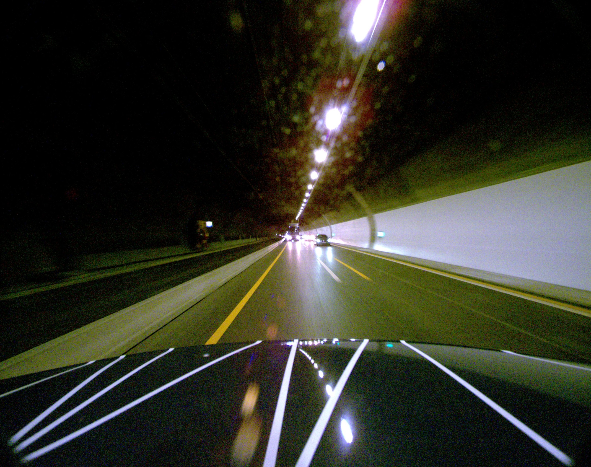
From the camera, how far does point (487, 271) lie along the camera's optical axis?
7299mm

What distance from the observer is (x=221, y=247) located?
26757mm

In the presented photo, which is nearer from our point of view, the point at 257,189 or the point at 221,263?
the point at 221,263

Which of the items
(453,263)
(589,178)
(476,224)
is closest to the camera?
(589,178)

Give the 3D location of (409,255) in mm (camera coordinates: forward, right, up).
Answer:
(12344, 6726, -1150)

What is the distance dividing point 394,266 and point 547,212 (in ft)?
17.0

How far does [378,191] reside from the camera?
14.5 m

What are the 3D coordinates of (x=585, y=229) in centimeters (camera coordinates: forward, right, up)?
(495, 690, 15)

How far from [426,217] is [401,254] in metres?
3.15

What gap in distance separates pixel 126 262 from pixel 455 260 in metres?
16.6

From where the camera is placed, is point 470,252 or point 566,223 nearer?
point 566,223

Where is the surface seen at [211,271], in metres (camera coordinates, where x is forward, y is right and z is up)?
(10.11, -4.15, -1.72)

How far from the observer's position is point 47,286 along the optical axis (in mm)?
7220

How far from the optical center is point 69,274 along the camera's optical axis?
893cm

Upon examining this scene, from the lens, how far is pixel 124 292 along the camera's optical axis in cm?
665

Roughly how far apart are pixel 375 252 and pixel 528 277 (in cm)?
951

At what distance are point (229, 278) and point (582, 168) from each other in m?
9.71

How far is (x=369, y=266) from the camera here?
1005 centimetres

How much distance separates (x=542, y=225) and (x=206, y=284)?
30.6ft

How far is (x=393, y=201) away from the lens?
13492 millimetres

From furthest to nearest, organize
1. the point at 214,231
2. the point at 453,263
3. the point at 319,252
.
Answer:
the point at 214,231 > the point at 319,252 > the point at 453,263

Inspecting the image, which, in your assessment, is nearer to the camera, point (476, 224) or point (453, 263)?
point (476, 224)

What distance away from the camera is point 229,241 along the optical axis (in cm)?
3061
